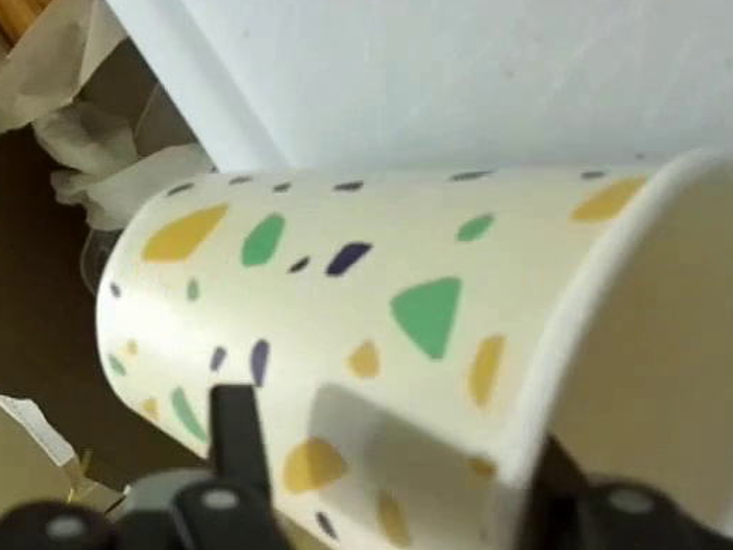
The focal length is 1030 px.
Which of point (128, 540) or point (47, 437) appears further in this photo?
point (47, 437)

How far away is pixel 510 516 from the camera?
0.137 m

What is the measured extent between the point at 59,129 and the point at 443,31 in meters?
0.321

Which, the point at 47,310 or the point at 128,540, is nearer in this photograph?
the point at 128,540

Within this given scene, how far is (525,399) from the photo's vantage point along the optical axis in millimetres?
134

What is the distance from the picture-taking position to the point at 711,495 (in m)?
0.194

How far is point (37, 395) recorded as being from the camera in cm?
49.7

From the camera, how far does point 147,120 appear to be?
0.492m

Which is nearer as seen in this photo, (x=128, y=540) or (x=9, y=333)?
(x=128, y=540)

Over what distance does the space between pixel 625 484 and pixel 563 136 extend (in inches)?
3.57

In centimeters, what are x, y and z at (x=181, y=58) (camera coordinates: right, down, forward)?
(-4.5, -5.2, 25.0)

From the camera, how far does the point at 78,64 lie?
0.447 meters

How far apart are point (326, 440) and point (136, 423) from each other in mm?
381

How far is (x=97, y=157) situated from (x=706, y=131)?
353 millimetres

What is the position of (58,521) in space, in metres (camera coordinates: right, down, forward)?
(-0.035, 0.028, 0.113)

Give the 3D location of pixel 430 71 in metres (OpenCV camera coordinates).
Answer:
(0.012, -0.041, 0.218)

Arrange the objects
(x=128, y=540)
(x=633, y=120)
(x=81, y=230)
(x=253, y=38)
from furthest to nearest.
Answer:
(x=81, y=230), (x=253, y=38), (x=633, y=120), (x=128, y=540)

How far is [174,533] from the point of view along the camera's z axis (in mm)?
120

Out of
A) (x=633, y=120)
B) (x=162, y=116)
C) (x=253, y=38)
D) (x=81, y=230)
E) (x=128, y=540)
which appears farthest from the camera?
(x=81, y=230)

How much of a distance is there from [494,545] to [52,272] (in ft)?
1.455

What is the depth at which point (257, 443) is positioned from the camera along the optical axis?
0.141m

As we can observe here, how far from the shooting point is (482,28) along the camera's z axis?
209mm
